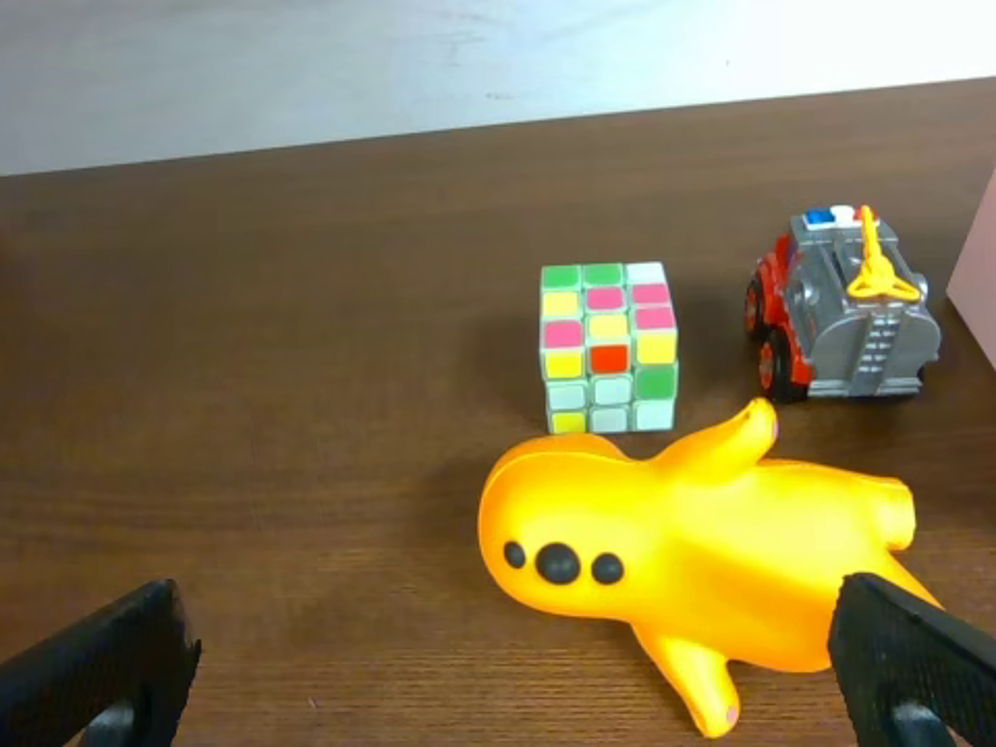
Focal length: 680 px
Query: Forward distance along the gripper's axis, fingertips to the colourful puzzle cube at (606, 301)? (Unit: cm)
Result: 20.3 cm
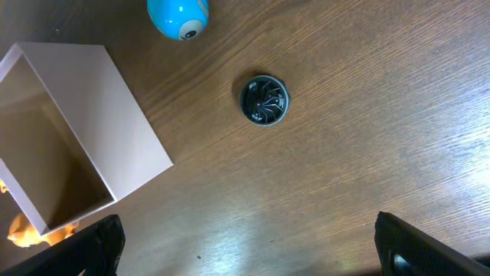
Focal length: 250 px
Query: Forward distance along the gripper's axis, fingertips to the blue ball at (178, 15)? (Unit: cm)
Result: 18.4 cm
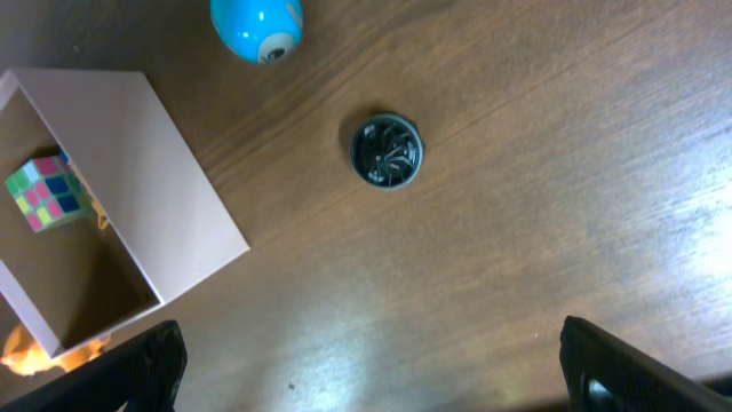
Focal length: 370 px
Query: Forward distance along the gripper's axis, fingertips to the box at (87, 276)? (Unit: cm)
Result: 25.0 cm
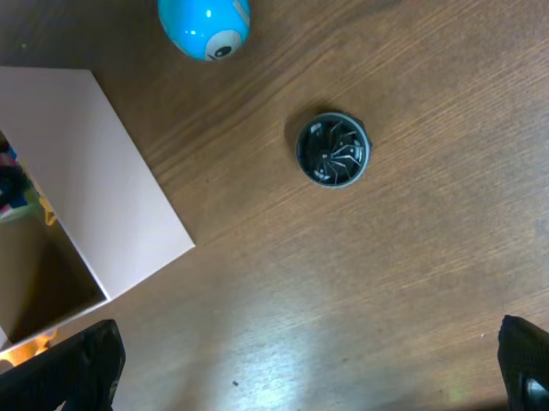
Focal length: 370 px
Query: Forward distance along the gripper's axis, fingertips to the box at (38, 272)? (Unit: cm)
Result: 25.7 cm
